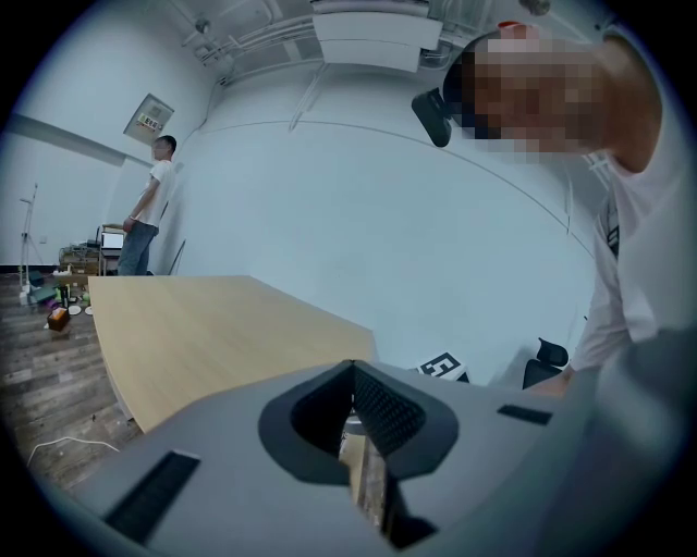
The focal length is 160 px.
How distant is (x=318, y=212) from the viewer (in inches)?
41.58

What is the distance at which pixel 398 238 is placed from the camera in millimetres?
987

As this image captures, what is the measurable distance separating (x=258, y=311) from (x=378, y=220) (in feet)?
2.794

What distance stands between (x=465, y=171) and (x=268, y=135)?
5.386ft

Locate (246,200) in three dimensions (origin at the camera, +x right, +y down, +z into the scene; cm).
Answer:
(-84.0, -63.7, 114.3)

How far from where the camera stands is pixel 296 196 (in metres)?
1.076

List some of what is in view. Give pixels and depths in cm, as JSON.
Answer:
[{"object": "plain white wall", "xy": [414, 218], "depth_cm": 96.6}]

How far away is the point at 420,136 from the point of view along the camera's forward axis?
0.927 m

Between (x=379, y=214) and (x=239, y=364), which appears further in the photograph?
(x=379, y=214)

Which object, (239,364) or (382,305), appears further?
(382,305)

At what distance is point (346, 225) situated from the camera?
3.383 ft

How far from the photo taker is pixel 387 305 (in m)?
1.013

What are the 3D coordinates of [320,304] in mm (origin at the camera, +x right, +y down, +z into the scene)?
(-192, 172, 1078)

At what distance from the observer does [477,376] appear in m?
0.925

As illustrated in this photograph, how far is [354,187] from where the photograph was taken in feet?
3.329

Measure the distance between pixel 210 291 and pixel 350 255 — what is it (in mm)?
799

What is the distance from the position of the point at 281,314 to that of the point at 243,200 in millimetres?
1065
